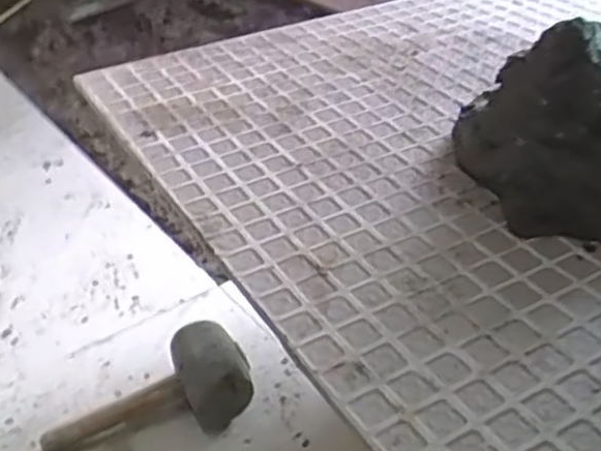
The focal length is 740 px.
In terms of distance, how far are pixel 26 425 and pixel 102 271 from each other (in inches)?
11.25

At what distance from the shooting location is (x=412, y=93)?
2.497 ft

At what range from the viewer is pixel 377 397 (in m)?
0.429

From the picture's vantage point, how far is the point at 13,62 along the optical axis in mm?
1773

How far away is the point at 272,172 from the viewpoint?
0.647m

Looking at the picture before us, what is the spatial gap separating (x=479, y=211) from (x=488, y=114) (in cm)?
9.6

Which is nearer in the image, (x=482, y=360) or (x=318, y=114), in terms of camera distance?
(x=482, y=360)

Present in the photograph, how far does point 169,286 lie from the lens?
1.062 m

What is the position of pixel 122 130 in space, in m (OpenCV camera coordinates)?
(-0.170, -0.091, 0.729)

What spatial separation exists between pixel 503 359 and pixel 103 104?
0.516 metres

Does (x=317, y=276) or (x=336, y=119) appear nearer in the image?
(x=317, y=276)

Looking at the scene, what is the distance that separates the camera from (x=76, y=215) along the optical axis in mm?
1224

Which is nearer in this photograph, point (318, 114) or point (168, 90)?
point (318, 114)

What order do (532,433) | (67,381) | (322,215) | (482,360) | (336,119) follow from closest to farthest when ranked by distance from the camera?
(532,433) → (482,360) → (322,215) → (336,119) → (67,381)

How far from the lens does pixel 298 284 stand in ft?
1.706

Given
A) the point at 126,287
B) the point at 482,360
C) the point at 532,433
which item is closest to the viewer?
the point at 532,433

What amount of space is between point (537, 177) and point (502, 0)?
519 millimetres

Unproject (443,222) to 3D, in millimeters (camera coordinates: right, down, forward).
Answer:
(111, -2, 567)

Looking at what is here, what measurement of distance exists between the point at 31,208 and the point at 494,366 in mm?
995

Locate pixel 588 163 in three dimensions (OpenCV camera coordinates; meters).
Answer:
(0.215, -0.046, 0.537)

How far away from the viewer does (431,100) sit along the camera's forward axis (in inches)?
29.16

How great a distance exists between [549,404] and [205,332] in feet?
1.730

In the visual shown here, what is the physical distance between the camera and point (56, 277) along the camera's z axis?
1.100 metres
